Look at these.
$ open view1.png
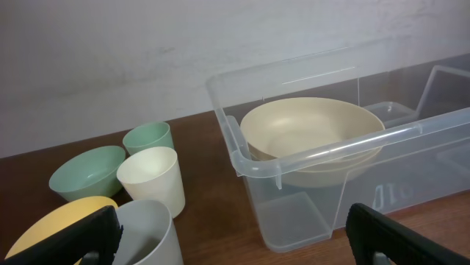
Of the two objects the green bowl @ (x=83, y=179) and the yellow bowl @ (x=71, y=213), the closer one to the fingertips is the yellow bowl.
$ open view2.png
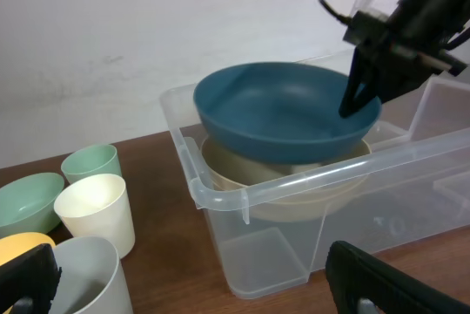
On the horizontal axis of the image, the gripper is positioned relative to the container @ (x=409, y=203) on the left.
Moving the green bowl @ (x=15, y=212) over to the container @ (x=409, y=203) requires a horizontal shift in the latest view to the right.
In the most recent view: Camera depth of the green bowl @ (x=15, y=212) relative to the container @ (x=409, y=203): farther.
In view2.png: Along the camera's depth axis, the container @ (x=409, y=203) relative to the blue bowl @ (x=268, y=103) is closer.
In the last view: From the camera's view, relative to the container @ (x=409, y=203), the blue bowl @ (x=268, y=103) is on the left.
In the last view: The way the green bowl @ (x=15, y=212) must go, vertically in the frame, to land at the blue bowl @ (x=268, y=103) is up.
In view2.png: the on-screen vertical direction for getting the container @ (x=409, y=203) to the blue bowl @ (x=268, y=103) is up
